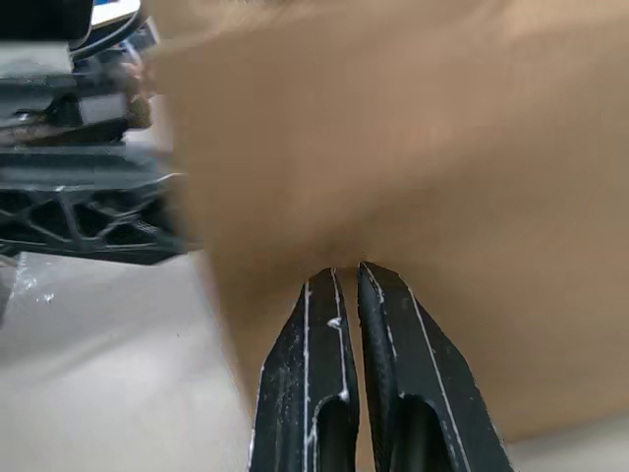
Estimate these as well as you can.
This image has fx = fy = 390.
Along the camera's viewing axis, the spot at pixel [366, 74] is 7.6cm out.
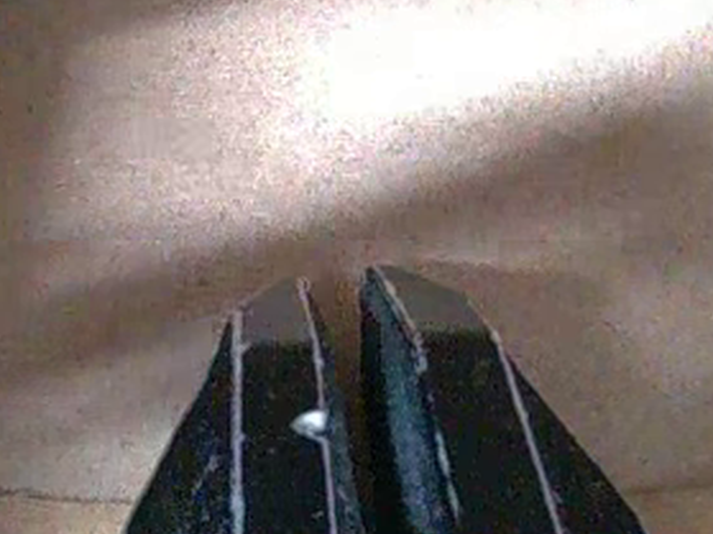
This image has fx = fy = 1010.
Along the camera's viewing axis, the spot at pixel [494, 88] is 11.3cm out.
